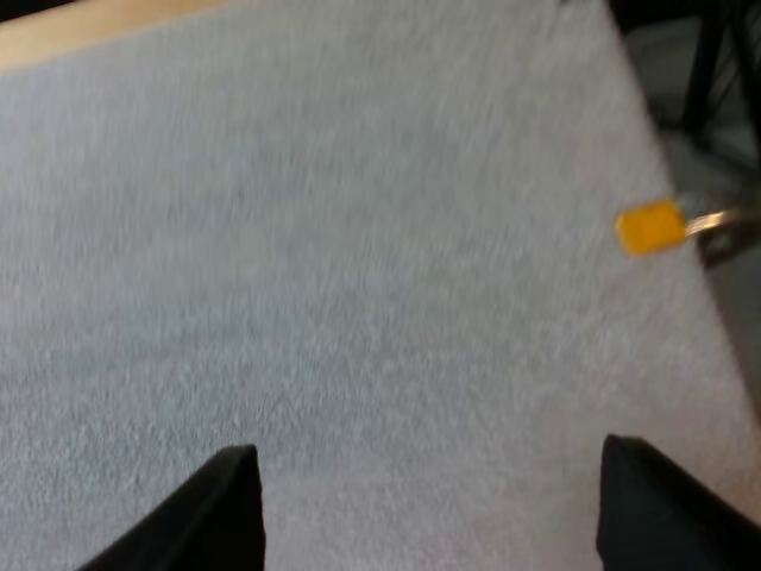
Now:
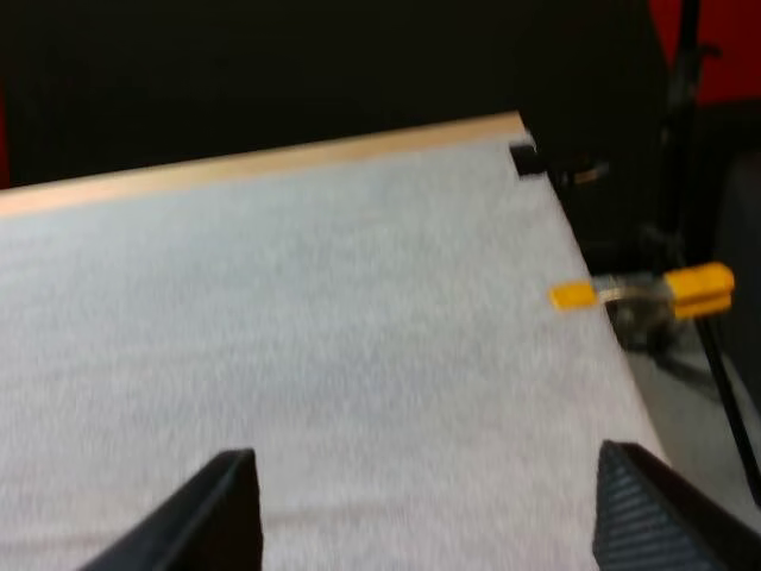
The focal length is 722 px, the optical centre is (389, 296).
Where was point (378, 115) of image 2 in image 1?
out of view
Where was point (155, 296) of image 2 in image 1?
[84, 246]
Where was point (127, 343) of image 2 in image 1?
[62, 325]
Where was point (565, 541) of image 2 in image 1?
out of view
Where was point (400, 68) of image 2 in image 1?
out of view
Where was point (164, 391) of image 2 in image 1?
[120, 405]
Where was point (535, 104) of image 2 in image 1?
out of view
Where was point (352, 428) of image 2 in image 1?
[368, 466]
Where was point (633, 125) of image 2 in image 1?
out of view
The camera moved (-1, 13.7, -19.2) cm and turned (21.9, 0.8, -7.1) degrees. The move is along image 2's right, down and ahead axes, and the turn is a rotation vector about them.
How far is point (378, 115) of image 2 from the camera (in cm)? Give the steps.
Match in image 1: out of view, so can't triangulate
Depth by eye ≈ 110.5 cm
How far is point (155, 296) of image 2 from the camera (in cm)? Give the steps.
Match in image 1: (84, 246)
Lens distortion: small
Corrected for the turn = (84, 246) rotated by (-21.9, -0.8, 7.1) degrees = (51, 488)
Disparity in y = 488 - 296 = 192 px
Pixels from centre = 488 - 296 = 192 px
Depth = (focal length × move down - pixels from centre × move ahead) / disparity = (722 × 13.7 - 192 × (-19.2)) / 192 = (9891.4 - (-3686.4)) / 192 = 13577.8 / 192 = 70.7 cm
